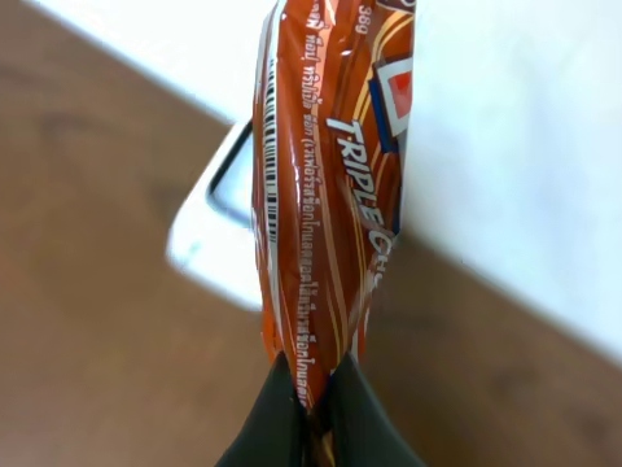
- range to the orange packet at (329, 195): 77 mm.
- point (96, 424) depth: 267 mm.
- point (499, 118) distance from viewpoint: 285 mm.
